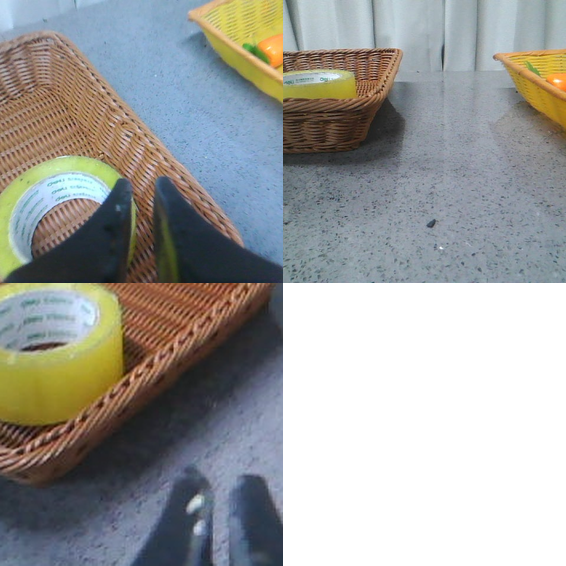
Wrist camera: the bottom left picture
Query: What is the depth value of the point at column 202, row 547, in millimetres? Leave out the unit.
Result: 92
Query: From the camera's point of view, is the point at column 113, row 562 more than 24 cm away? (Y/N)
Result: Y.
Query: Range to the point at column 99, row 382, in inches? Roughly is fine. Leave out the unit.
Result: 19
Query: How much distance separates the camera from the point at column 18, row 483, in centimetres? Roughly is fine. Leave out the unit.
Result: 47
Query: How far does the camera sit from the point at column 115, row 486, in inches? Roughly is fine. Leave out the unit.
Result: 18
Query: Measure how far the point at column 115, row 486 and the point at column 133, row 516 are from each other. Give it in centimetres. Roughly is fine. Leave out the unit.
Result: 3
